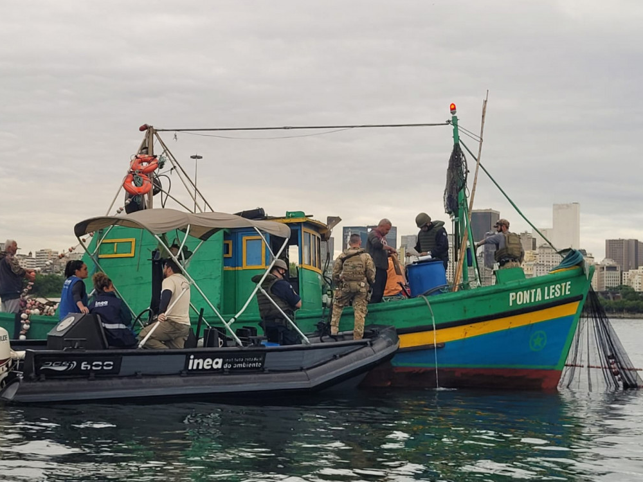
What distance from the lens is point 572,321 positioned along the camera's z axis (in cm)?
1407

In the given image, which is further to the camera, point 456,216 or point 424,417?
point 456,216

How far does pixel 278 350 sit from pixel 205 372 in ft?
3.94

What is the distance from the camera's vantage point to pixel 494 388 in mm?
14114

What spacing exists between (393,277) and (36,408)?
692 cm

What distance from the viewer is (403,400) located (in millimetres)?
12976

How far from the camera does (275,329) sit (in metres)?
13.6

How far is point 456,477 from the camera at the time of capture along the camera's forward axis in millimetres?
7656

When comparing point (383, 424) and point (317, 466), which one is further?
point (383, 424)

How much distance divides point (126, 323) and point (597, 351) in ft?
27.7

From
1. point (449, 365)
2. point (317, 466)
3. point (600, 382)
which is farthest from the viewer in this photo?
point (600, 382)

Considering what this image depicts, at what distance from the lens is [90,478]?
7070 millimetres

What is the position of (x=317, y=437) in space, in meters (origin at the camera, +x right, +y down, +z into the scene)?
(-0.05, 2.27, 9.47)

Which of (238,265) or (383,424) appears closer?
(383,424)

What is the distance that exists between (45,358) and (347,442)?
4199 mm

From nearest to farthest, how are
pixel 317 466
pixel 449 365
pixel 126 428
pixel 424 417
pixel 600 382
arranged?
pixel 317 466 < pixel 126 428 < pixel 424 417 < pixel 449 365 < pixel 600 382

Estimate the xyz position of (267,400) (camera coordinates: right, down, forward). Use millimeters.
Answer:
(-819, 2399, 12387)

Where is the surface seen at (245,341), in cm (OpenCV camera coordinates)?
(-123, 163, 1329)

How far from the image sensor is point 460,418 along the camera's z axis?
11229mm

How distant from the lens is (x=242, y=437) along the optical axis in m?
9.29

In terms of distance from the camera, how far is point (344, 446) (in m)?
8.98

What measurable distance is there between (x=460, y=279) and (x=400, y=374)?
7.44 feet

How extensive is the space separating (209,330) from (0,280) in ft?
17.2
